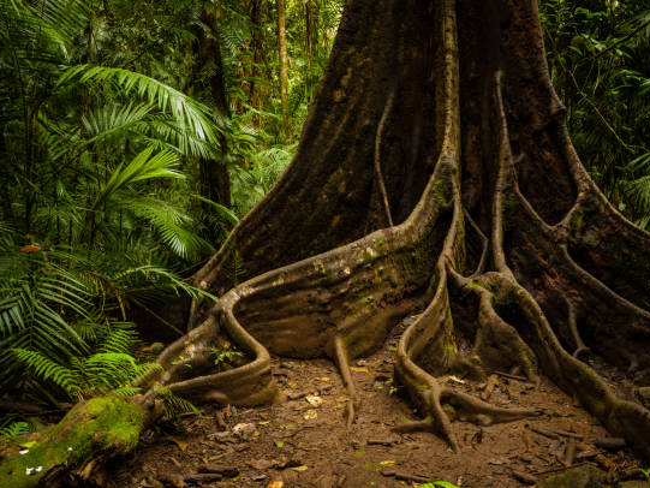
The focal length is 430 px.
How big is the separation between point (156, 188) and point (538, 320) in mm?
4902

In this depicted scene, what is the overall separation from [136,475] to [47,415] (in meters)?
0.88

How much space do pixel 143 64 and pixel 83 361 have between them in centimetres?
370

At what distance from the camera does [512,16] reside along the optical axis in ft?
14.8

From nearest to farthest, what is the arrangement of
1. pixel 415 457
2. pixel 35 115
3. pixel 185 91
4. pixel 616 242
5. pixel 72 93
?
pixel 415 457, pixel 35 115, pixel 616 242, pixel 72 93, pixel 185 91

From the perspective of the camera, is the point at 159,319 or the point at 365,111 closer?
the point at 159,319

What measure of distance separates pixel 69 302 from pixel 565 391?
10.6 feet

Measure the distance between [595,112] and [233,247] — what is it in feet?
16.4

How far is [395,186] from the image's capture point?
473 cm

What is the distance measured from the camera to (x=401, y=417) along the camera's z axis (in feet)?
8.87

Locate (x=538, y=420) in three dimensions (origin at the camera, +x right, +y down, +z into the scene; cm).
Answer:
(126, 104, 261)

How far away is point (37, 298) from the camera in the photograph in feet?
8.60

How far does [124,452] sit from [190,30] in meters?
4.94

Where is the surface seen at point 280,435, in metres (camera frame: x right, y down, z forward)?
(-0.26, 1.11, 2.52)

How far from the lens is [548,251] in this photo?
3.85 meters

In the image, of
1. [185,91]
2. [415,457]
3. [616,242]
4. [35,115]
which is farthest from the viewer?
[185,91]

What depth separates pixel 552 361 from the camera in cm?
305

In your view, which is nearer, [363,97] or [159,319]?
[159,319]

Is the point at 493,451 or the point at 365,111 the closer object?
the point at 493,451

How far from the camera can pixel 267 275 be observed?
139 inches

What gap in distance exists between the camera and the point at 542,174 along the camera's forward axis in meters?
4.38

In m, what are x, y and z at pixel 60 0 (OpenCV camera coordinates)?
(-1.94, -1.79, 3.12)

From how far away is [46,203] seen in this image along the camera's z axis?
10.5ft
